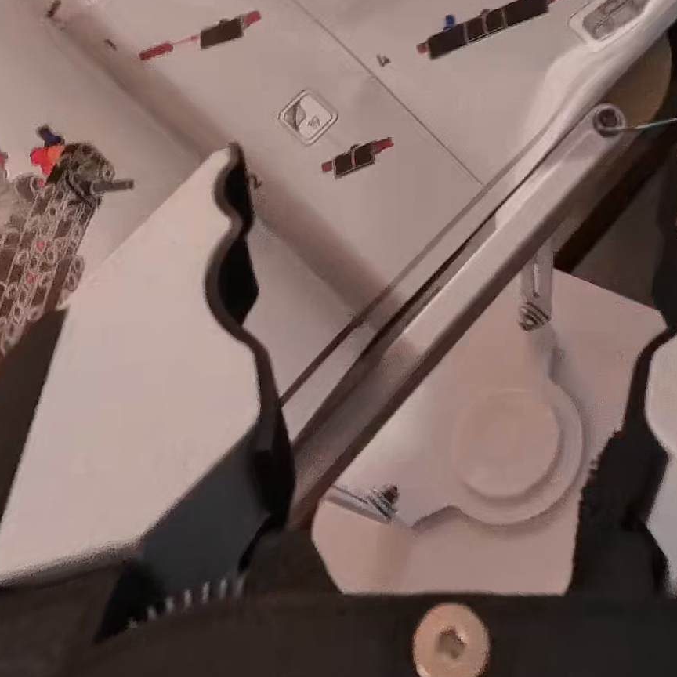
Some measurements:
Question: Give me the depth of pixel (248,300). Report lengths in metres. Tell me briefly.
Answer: Looking through the camera, pixel (248,300) is about 0.11 metres away.

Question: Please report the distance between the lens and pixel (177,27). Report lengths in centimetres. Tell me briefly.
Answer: Along the camera's viewing axis, pixel (177,27) is 22 centimetres out.

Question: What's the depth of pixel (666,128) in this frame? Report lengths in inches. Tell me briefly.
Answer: The range from the camera to pixel (666,128) is 16 inches.

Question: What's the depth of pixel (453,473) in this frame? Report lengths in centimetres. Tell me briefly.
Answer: The distance between the lens and pixel (453,473) is 37 centimetres.

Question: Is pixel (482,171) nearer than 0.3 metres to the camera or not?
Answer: Yep.

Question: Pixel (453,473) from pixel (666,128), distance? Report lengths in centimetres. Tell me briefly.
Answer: Between pixel (453,473) and pixel (666,128), the distance is 29 centimetres.

